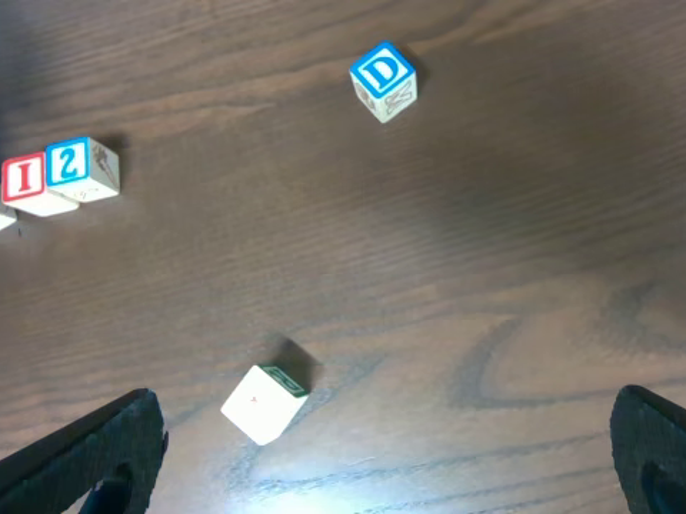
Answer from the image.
To place the blue-faced cube at x=80, y=173 at the block at x=382, y=73, the robot would have to move it horizontally to the right in the image.
The vertical direction in the picture that takes the block at x=382, y=73 to the blue-faced cube at x=80, y=173 is down.
